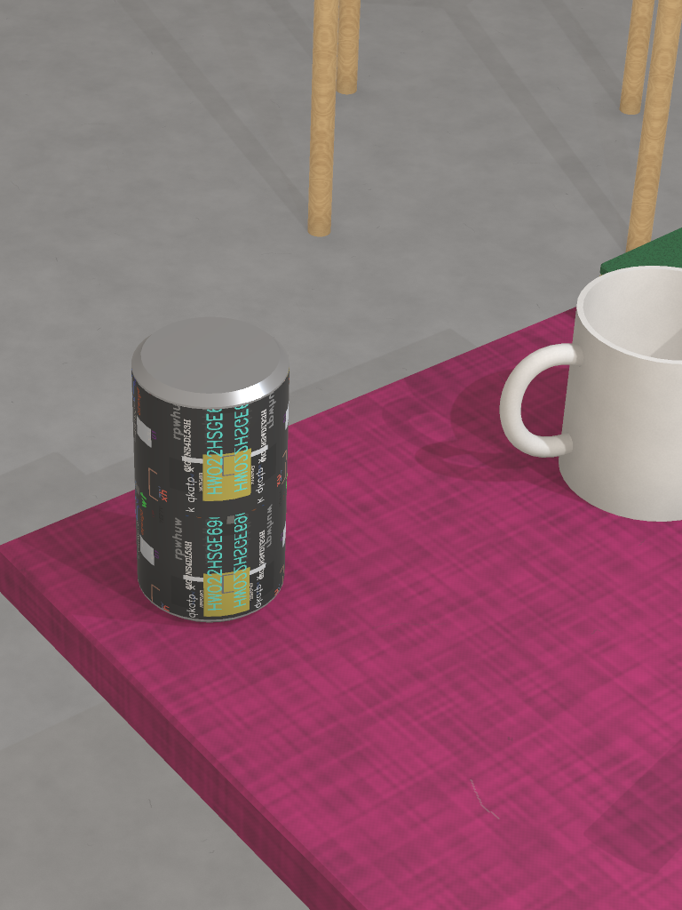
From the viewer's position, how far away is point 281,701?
0.887m

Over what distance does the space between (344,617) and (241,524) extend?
0.237ft

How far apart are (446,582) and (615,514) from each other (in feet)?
0.324

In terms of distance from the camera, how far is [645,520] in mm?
996

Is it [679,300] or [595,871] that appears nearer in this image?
[595,871]

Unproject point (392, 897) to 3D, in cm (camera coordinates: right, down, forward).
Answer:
(2.0, 16.8, 80.1)

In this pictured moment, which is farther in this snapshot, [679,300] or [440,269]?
[440,269]

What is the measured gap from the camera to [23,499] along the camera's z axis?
2079 mm

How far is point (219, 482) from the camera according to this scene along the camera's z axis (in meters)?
0.876

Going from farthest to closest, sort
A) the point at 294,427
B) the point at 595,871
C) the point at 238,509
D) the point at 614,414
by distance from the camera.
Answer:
the point at 294,427 > the point at 614,414 > the point at 238,509 > the point at 595,871

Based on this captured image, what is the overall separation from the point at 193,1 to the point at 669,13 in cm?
94.7

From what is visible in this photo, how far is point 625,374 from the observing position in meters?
0.955

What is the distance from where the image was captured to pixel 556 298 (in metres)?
2.419

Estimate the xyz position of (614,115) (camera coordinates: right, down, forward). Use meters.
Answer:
(0.362, -0.450, 2.795)

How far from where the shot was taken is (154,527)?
0.901 metres

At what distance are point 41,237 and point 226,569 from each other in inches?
64.64

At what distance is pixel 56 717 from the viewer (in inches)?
72.07
